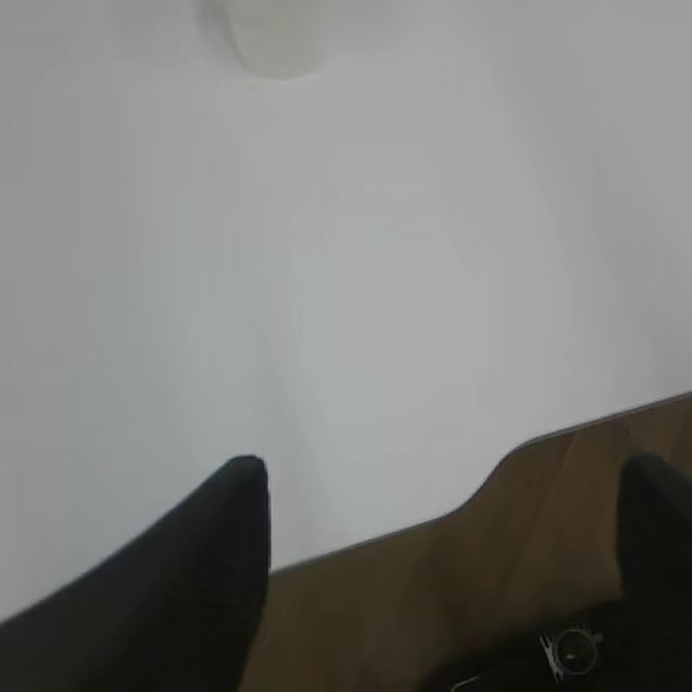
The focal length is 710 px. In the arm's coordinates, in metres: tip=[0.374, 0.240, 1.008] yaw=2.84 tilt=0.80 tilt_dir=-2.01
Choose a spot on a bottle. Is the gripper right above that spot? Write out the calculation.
Bottle: pixel (277, 32)
Where the gripper would land: (331, 623)
Offset right in the picture ≈ -0.068 m
Offset up in the picture ≈ 0.302 m
Picture right, in the arm's axes = (cos(yaw), sin(yaw)) = (cos(2.84), sin(2.84)) = (-0.955, 0.297)
Picture up, in the arm's axes = (-sin(yaw), cos(yaw)) = (-0.297, -0.955)
Move = offset right × picture right + offset up × picture up = -0.068 × (-0.955, 0.297) + 0.302 × (-0.297, -0.955) = (-0.025, -0.309) m
Goal = tip + move = (0.374, 0.240) + (-0.025, -0.309) = (0.349, -0.069) m
Distance to move = √((-0.025)² + (-0.309)²) = 0.310 m
Lined up (within 0.02 m)? 0.310 ≥ 0.02, so no
